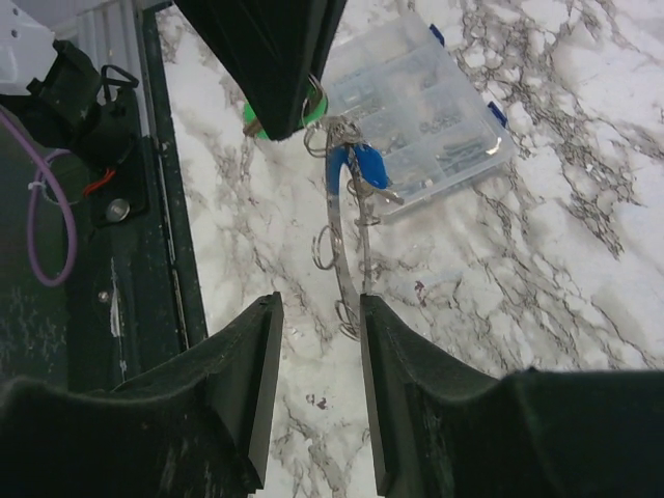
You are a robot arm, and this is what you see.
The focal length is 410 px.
the depth move for the box seen at x=415, y=104 to reach the green key seen at x=319, y=105, relative to the camera, is closer
The gripper backs away from the box seen at x=415, y=104 by moving to the left.
